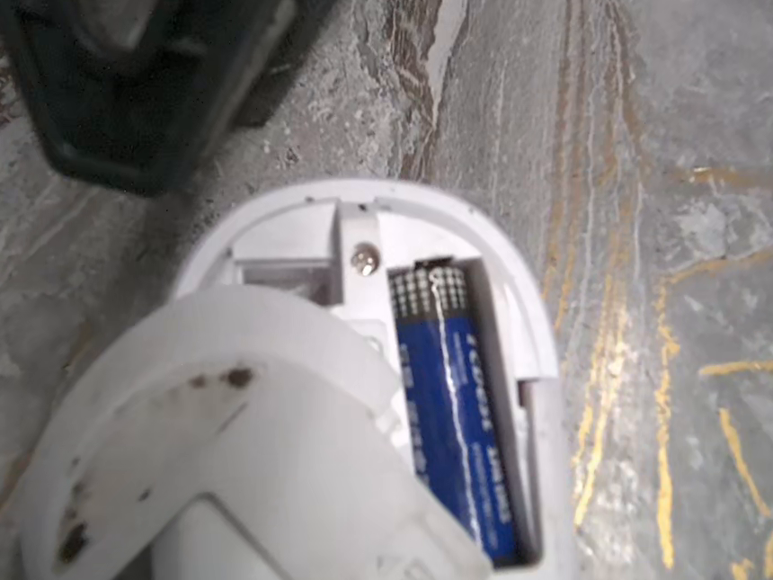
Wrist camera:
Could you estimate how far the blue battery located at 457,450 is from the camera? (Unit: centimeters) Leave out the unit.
8

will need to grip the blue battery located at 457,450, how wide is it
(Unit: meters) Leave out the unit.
0.01

